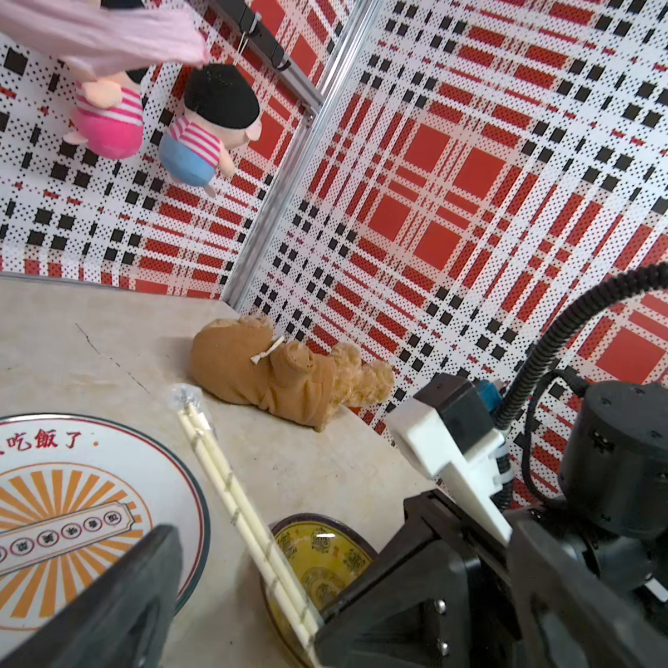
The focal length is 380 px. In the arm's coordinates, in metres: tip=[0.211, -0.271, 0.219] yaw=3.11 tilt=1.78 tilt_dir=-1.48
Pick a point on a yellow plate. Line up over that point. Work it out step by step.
Yellow plate: at (331, 555)
Going straight down, the gripper lands: below the picture
Gap right in the picture ≈ 0.092 m
Gap up in the picture ≈ 0.239 m
Picture right, in the arm's axes = (cos(yaw), sin(yaw)) = (cos(3.11), sin(3.11)) = (-1.000, 0.032)
Picture up, in the arm's axes = (-sin(yaw), cos(yaw)) = (-0.032, -1.000)
Move = gap right × picture right + gap up × picture up = 0.092 × (-1.000, 0.032) + 0.239 × (-0.032, -1.000) = (-0.100, -0.236) m
Goal = tip + move = (0.211, -0.271) + (-0.100, -0.236) = (0.111, -0.507) m
Length of the move = √((-0.100)² + (-0.236)²) = 0.256 m
Lined up to begin with (within 0.02 m)? 0.256 ≥ 0.02, so no
